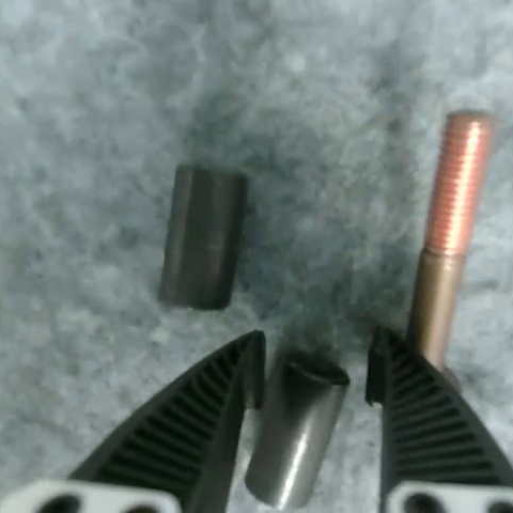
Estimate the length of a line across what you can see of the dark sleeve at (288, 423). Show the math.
Physical size ≈ 1.9 cm
Opposite edges: (259, 414), (329, 438)
Apparent size = √((329 − 259)² + (438 − 414)²) = 74 px
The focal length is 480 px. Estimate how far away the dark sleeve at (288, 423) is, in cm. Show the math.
Depth = focal length × physical size ÷ apparent size = 480 × 1.9 ÷ 74 = 12.3 cm
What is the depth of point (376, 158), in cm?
12.1
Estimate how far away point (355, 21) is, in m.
0.12
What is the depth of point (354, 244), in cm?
12.4
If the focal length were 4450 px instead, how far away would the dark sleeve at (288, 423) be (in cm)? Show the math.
Depth = focal length × physical size ÷ apparent size = 4450 × 1.9 ÷ 74 = 114.3 cm
